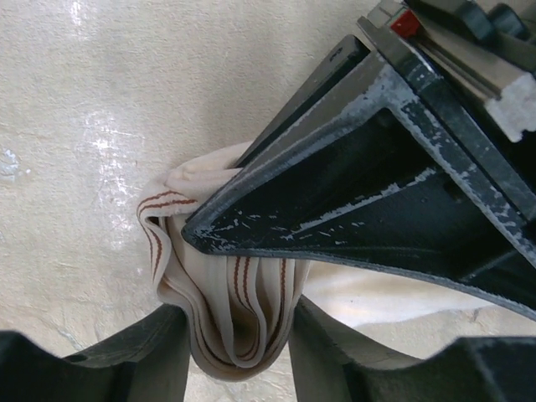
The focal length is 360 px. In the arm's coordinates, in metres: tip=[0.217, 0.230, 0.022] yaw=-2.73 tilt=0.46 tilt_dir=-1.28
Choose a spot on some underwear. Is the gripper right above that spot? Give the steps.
Underwear: at (160, 209)
Spot straight below the gripper: (239, 295)
Error right in the image ≈ -0.027 m
Error up in the image ≈ 0.040 m
Image right, in the arm's axes = (cos(yaw), sin(yaw)) = (cos(-2.73), sin(-2.73)) = (-0.916, -0.400)
Image up, in the arm's axes = (-sin(yaw), cos(yaw)) = (0.400, -0.916)
Move = error right × image right + error up × image up = -0.027 × (-0.916, -0.400) + 0.040 × (0.400, -0.916) = (0.041, -0.026) m
New position = tip + move = (0.217, 0.230) + (0.041, -0.026) = (0.258, 0.204) m
Length of the move = √(0.041² + (-0.026)²) = 0.049 m
Lined up (within 0.02 m)? 0.049 ≥ 0.02, so no
